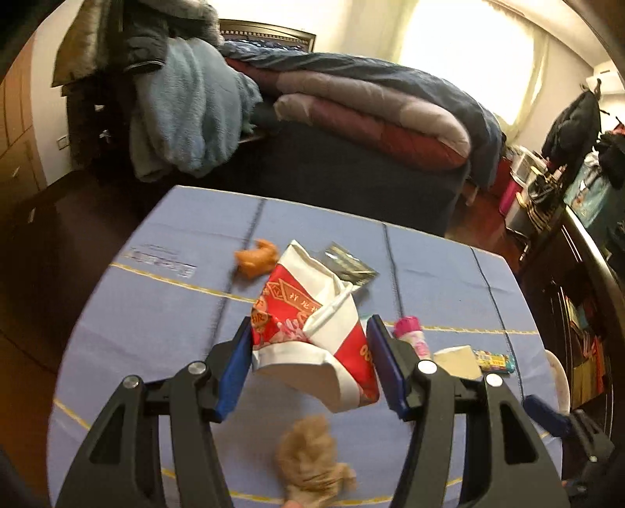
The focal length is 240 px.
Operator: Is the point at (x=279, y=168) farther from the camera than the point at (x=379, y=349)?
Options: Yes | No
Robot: Yes
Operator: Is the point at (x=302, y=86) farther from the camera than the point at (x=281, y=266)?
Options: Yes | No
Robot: Yes
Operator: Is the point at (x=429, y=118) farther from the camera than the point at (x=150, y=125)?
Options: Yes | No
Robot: Yes
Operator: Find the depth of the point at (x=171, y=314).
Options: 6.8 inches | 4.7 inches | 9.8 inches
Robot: 6.8 inches
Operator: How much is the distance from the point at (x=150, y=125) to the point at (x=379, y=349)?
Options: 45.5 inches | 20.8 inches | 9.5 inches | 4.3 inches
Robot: 20.8 inches
